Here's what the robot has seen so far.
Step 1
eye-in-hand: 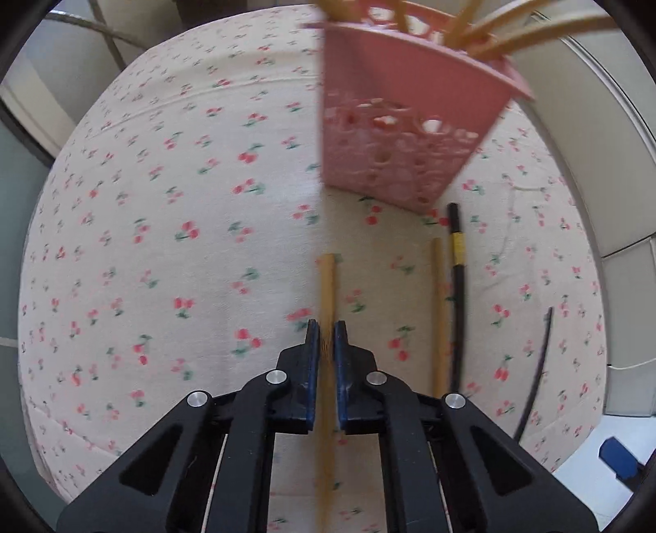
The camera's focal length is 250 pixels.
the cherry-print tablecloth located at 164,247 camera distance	11.2 cm
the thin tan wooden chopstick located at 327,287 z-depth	11.0 cm
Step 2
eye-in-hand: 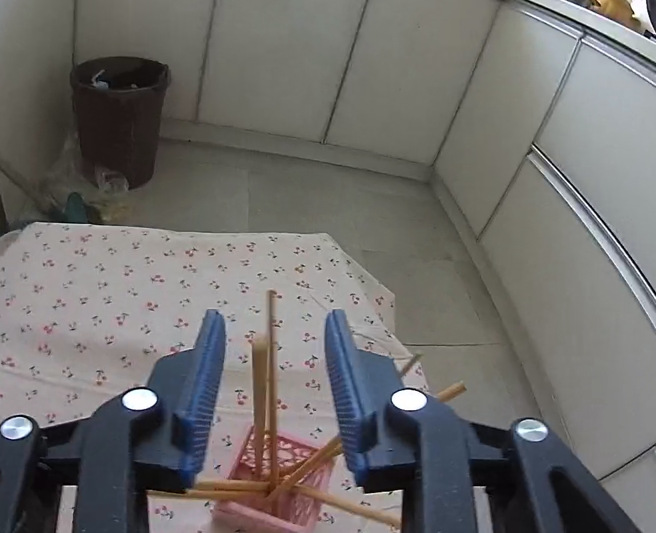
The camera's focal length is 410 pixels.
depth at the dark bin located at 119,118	80.3 cm
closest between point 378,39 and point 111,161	point 111,161
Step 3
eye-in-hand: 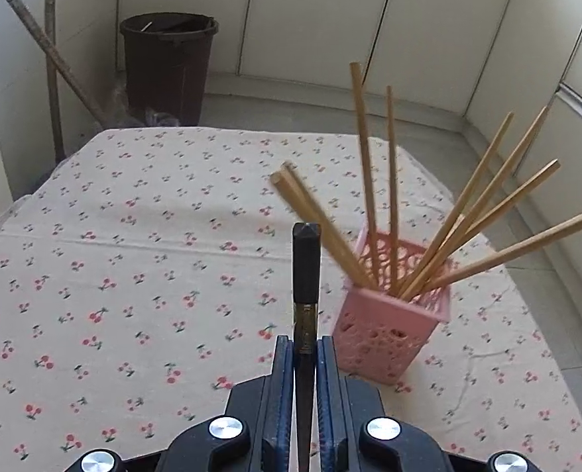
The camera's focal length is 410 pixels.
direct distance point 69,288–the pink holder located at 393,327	29.0 cm
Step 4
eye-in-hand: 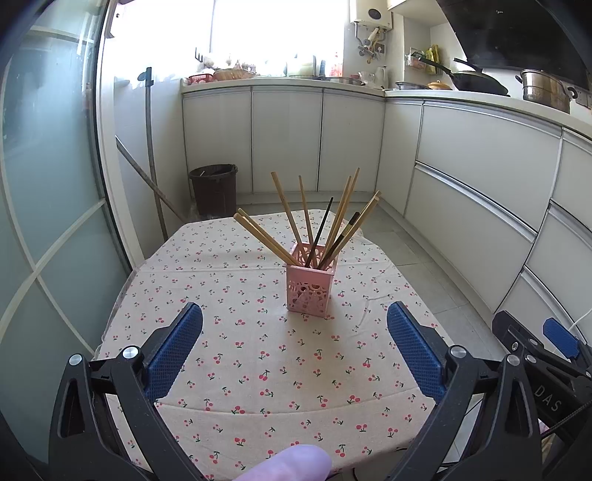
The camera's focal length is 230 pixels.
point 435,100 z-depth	73.2 cm
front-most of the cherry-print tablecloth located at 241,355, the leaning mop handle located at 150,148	the cherry-print tablecloth
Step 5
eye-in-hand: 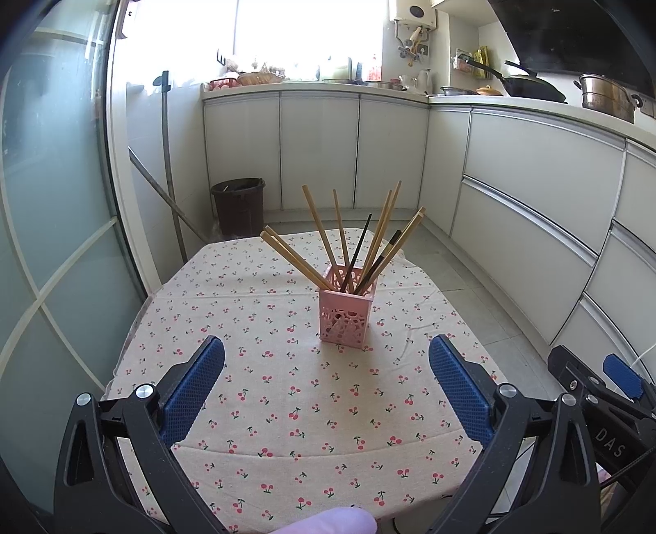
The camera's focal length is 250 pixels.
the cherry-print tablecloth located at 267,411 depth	27.9 cm
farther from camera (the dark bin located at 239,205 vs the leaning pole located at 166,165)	the dark bin
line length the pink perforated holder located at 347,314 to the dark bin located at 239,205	86.9 cm
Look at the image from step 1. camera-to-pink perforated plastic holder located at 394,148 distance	8.6 cm
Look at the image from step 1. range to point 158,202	11.8 cm
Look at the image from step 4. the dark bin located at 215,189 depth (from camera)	103.8 cm
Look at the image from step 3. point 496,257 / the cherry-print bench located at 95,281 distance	34.1 cm
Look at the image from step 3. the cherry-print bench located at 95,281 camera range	35.7 cm
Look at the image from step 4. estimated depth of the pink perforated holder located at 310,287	34.8 cm
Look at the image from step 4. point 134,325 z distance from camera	32.2 cm
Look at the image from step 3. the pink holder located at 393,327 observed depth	28.1 cm
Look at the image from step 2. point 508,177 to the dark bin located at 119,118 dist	98.3 cm
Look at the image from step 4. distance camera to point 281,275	47.0 cm
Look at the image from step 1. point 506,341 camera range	10.6 cm
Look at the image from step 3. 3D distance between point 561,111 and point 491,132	33.4 cm
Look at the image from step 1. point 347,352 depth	8.9 cm
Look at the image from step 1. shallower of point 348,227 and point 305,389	point 305,389
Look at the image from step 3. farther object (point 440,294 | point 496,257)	point 440,294
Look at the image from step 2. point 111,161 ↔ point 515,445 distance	103.1 cm
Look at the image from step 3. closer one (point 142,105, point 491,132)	point 142,105
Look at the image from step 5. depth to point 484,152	79.9 cm
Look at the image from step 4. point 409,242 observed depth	110.2 cm
